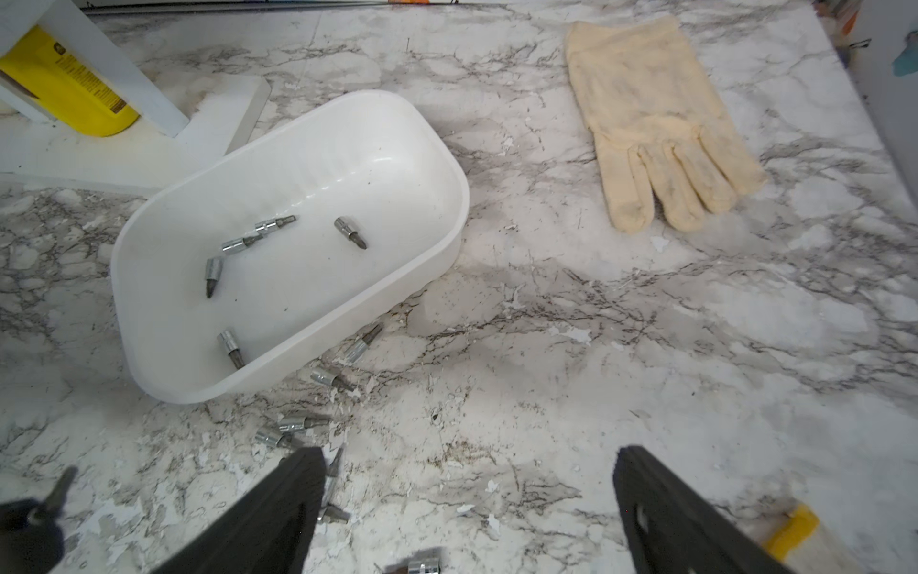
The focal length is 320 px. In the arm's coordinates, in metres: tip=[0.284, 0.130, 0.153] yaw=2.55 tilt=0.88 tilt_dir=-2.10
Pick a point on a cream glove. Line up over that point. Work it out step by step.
Cream glove: at (667, 140)
Where the gripper would land: (475, 450)
Offset right in the image ≈ 0.181 m
Offset up in the image ≈ 0.247 m
Image right, in the arm's axes = (cos(yaw), sin(yaw)) = (cos(2.55), sin(2.55)) = (-0.830, 0.558)
Image up, in the arm's axes = (-sin(yaw), cos(yaw)) = (-0.558, -0.830)
Move = offset right * image right + offset up * image up = 0.181 * (-0.830, 0.558) + 0.247 * (-0.558, -0.830) = (-0.288, -0.104) m
Goal = tip + move = (0.284, 0.130) + (-0.288, -0.104) = (-0.004, 0.026) m
Length of the move = sqrt((-0.288)^2 + (-0.104)^2) = 0.306 m
Lined up before moving (within 0.02 m)? 0.306 >= 0.02, so no
